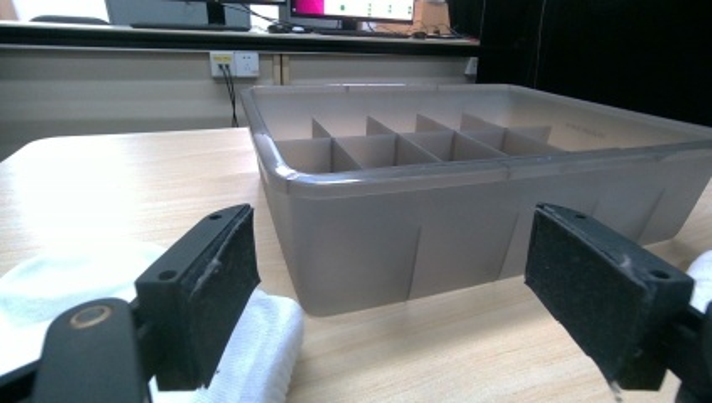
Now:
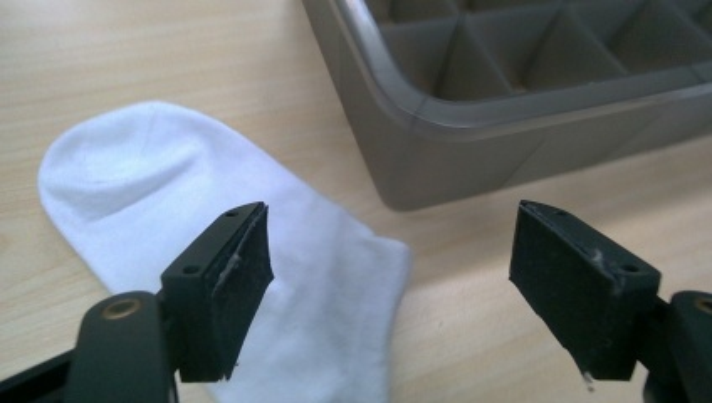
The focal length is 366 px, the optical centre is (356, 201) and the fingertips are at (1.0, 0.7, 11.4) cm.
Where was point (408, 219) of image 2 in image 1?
[327, 322]
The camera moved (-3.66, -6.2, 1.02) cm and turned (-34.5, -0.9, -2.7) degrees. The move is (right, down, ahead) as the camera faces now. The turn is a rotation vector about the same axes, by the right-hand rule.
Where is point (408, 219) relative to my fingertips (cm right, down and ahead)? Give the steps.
Match in image 1: (327, 322)
Lens distortion: small
Without the rotation = (327, 322) rotated by (34.5, 0.9, 2.7) degrees = (333, 93)
Shift in y = 93 - 219 = -126 px
Pixels from centre = 93 - 201 = -108 px
Depth = (focal length · move down - pixels from centre · move ahead) / shift = (366 · (-6.2) - (-108) · 1.02) / (-126) = (-2269.2 - (-110.16)) / (-126) = -2159.04 / (-126) = 17.1 cm
Right of the camera = (x - centre x) · depth / focal length = (408 - 356) · 17.1 / 366 = 2.4 cm
Down from the camera = (y - centre y) · depth / focal length = (219 - 201) · 17.1 / 366 = 0.8 cm
Offset = (right, down, depth) - fingertips = (2.4, 0.8, 17.1) - (1.0, 0.7, 11.4) = (1.4, 0.1, 5.7) cm
Is that point where the fingertips would close? no
